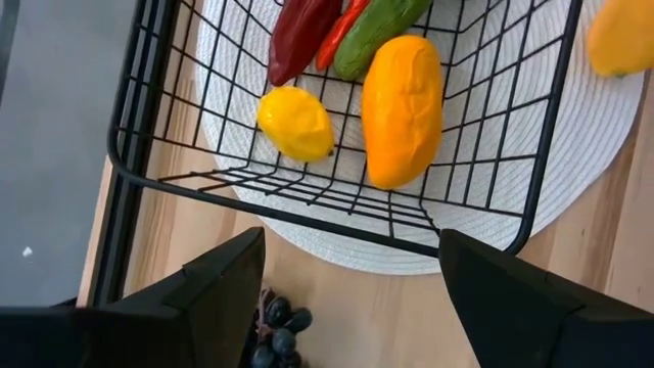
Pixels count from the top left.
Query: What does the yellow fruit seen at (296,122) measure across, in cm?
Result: 6.6 cm
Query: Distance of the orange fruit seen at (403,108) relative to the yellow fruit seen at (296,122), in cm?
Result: 7.9 cm
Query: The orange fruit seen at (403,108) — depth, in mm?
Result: 226 mm
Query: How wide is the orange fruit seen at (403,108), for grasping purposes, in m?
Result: 0.057 m
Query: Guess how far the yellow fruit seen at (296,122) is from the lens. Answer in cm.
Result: 24.9 cm
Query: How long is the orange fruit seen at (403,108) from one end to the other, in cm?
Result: 10.6 cm
